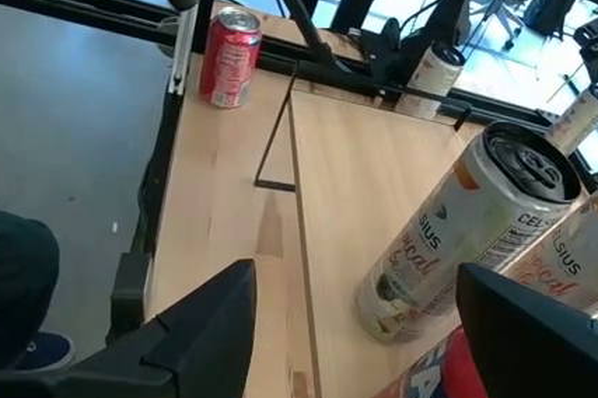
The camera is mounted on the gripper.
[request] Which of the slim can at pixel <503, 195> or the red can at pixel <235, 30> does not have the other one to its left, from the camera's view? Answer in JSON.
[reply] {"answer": "the red can"}
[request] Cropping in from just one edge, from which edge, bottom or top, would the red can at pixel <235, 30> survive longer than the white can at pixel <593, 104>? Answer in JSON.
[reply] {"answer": "bottom"}
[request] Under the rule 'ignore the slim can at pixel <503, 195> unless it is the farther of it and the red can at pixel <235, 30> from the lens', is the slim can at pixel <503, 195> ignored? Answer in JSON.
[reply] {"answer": "yes"}
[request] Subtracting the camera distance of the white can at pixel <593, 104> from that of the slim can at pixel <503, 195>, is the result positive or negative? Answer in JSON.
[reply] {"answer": "negative"}
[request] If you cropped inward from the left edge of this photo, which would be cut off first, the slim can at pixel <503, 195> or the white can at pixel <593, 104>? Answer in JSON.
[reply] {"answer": "the slim can"}
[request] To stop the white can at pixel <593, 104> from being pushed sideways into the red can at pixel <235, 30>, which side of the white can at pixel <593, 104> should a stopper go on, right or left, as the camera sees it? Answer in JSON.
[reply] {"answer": "left"}
